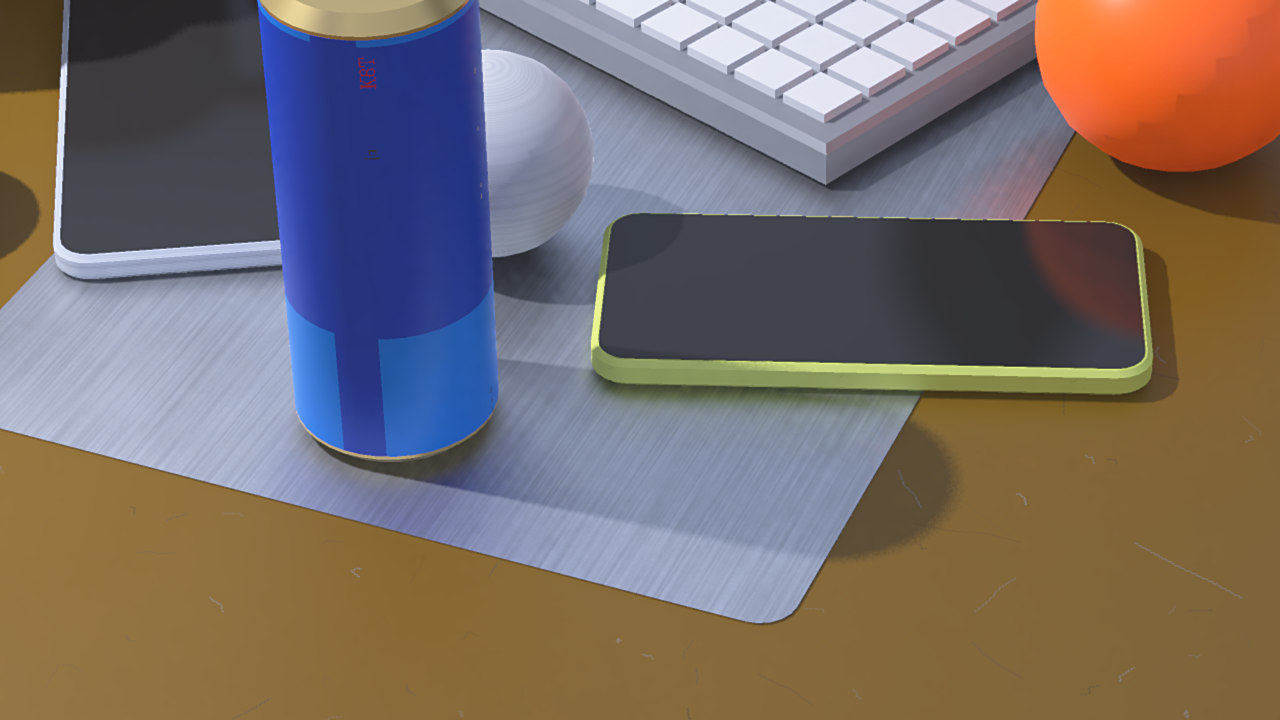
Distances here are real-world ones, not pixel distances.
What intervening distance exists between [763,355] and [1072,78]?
5.01 inches

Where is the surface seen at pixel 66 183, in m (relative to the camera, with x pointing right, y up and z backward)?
(-0.162, 0.050, -1.012)

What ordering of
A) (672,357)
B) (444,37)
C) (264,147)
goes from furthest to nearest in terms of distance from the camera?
1. (264,147)
2. (672,357)
3. (444,37)

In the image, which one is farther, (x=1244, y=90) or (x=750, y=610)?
(x=1244, y=90)

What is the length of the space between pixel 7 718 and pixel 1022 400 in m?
0.276

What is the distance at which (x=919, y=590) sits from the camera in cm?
87.7

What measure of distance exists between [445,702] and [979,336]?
0.620ft

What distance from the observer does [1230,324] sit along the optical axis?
963 mm

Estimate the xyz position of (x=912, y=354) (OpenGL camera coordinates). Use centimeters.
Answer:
(7.1, 0.1, -94.0)

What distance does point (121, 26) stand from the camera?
1.080 metres

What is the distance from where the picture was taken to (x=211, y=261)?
38.86 inches

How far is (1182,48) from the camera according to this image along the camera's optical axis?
973 millimetres

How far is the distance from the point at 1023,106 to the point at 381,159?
260mm

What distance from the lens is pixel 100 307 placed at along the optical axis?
0.977m

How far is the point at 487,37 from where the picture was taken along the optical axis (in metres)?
1.087

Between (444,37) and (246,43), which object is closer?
(444,37)

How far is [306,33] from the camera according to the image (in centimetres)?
84.3

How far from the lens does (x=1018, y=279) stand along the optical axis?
3.171 ft

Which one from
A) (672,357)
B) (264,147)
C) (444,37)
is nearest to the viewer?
(444,37)

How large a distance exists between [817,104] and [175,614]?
0.847ft

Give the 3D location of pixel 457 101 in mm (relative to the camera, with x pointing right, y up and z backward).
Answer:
(-44, 62, -863)

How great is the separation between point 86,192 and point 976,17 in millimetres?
265
